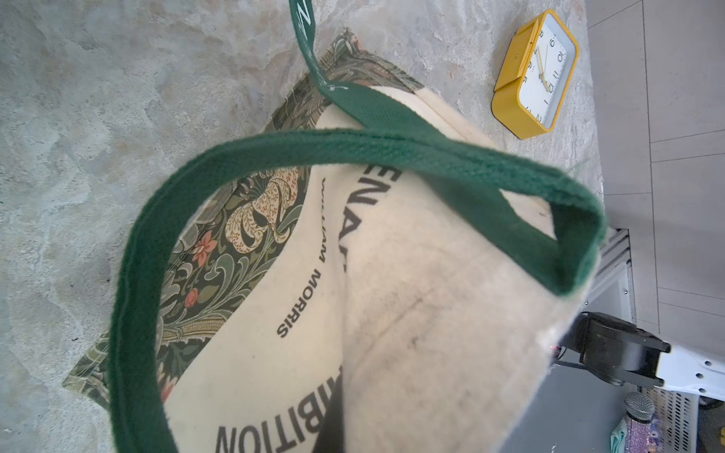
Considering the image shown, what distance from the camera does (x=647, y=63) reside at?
49.6cm

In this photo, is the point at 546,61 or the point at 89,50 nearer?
the point at 89,50

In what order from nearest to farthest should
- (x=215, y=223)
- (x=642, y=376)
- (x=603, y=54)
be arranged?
1. (x=215, y=223)
2. (x=642, y=376)
3. (x=603, y=54)

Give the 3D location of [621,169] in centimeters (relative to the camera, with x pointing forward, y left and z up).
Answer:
(58.7, -61.5, 13.2)

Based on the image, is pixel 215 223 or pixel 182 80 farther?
pixel 182 80

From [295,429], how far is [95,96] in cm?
31.0

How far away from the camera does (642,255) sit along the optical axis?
2.012ft

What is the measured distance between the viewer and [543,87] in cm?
42.8

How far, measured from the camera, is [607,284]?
1.982 ft

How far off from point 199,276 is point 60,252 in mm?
150

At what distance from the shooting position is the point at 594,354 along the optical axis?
39.5cm

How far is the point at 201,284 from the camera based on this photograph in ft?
0.601

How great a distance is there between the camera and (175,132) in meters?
0.249

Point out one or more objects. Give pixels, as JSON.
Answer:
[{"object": "canvas bag", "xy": [431, 313]}]

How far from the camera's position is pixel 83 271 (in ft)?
0.760

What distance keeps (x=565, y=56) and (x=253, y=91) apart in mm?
526

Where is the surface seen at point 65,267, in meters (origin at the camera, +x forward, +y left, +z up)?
(0.227, 0.262, -0.031)

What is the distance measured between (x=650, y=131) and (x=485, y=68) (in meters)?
0.437
